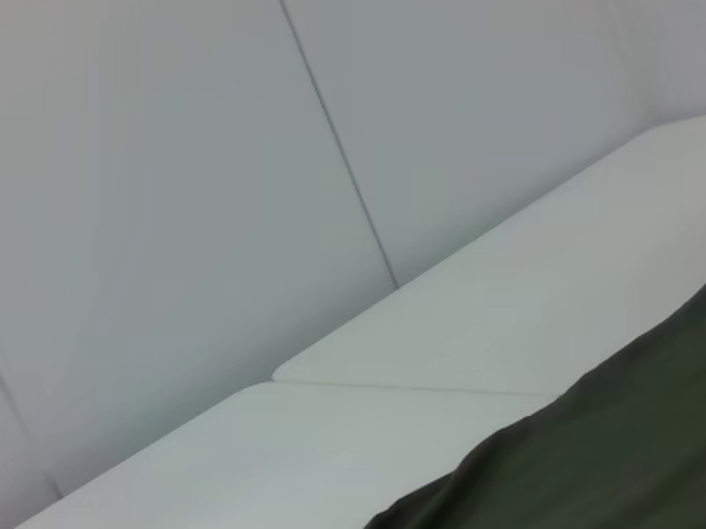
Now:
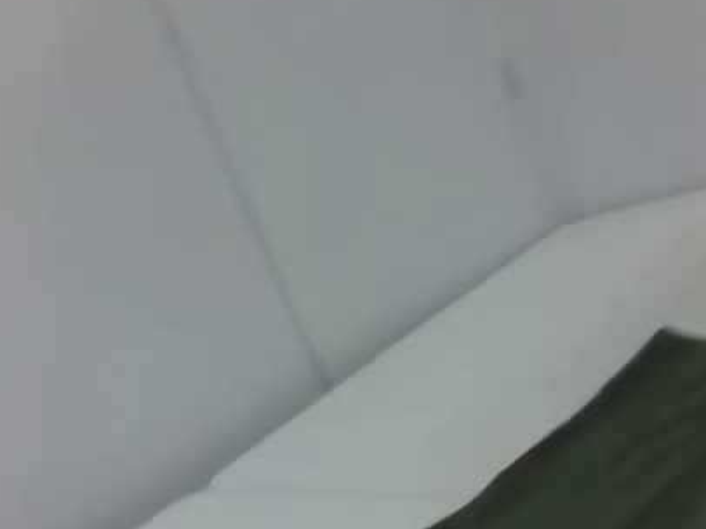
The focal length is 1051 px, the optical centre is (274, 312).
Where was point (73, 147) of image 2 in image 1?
[143, 23]
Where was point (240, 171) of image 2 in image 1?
[314, 57]
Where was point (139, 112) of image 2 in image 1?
out of view
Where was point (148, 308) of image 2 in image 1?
[214, 197]
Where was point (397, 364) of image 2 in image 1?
[469, 265]
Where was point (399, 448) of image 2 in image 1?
[472, 347]
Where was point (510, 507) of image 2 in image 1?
[596, 408]
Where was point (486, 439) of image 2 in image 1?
[567, 340]
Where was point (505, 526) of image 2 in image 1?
[591, 427]
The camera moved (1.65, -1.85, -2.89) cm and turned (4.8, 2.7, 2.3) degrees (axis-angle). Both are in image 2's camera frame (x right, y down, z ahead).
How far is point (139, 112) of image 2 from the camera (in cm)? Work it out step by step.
In image 1: out of view, so can't triangulate
Estimated depth ~ 101.8 cm
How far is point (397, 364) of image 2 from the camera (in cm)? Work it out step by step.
In image 1: (469, 265)
Lens distortion: small
Without the rotation = (469, 265) rotated by (-4.8, -2.7, -2.3) degrees = (418, 346)
Parallax in x = 418 - 397 = 21 px
Pixels from centre = 418 - 274 = 144 px
Depth = (focal length * move right - pixels from centre * move ahead) / parallax = (1051 * 1.65 - 144 * (-2.89)) / 21 = (1734.15 - (-416.16)) / 21 = 2150.31 / 21 = 102.4 cm
